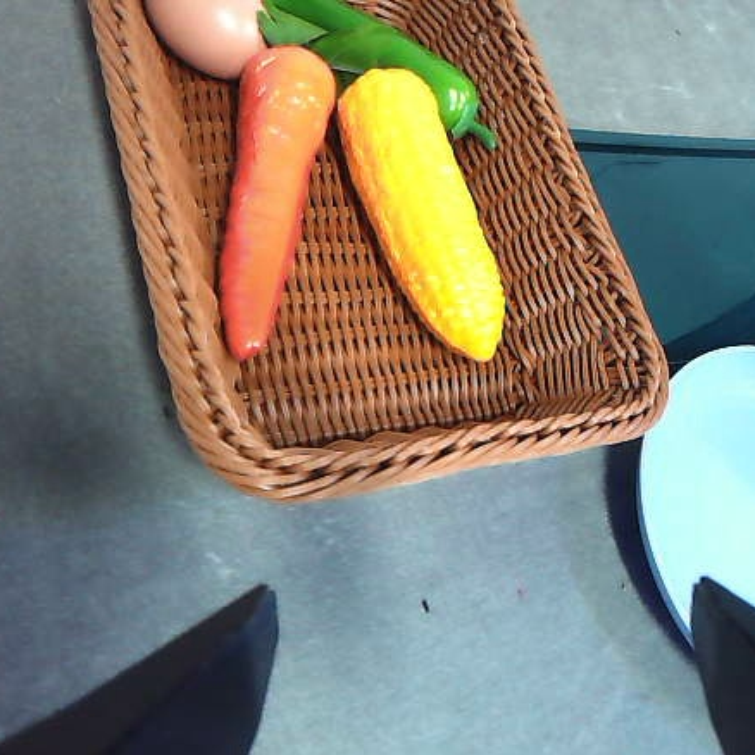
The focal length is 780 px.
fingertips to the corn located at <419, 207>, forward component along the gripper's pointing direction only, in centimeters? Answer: Around 23.0 cm to go.
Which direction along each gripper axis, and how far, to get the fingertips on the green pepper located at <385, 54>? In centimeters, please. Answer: Move 4.9 cm to the left, 10.0 cm up and 30.1 cm forward.
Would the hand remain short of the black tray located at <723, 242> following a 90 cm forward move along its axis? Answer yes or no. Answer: No.
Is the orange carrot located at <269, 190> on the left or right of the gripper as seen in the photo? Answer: Left, I think.
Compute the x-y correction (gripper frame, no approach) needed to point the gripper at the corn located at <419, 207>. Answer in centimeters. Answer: In the gripper frame, pointing the fingers straight at the corn located at <419, 207> calls for a shift of 2.9 cm to the left and 3.8 cm up.
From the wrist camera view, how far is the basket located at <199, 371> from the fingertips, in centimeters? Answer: 16.0 cm.
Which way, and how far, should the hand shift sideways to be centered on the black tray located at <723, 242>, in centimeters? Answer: Just about 14.6 cm to the right.
